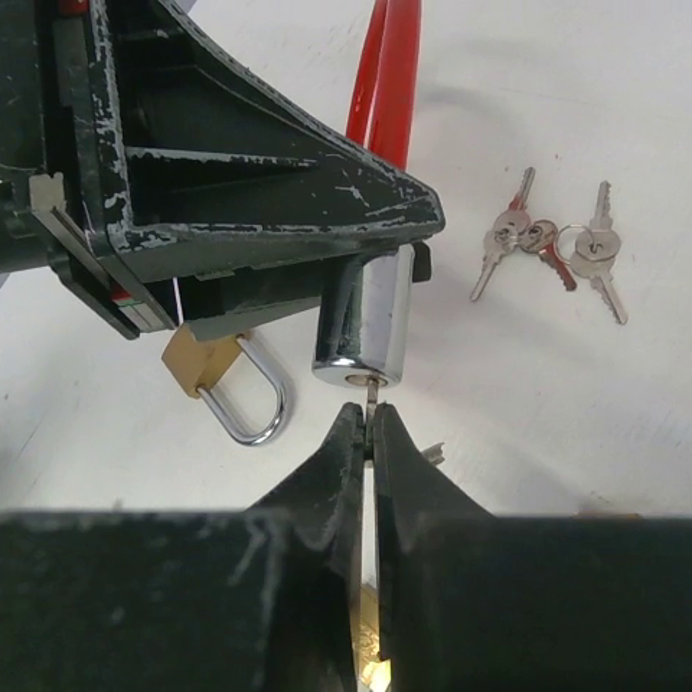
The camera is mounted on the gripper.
To grasp the chrome cylinder, the gripper must open about 0.9 inches.
The real-world distance between the chrome cylinder at pixel [365, 296] and the small key at pixel [593, 270] is approximately 6.3 inches.
As for the small key at pixel [593, 270] and the chrome cylinder, the farther away is the small key.
Physically, the chrome cylinder is about 1.4 inches in length.
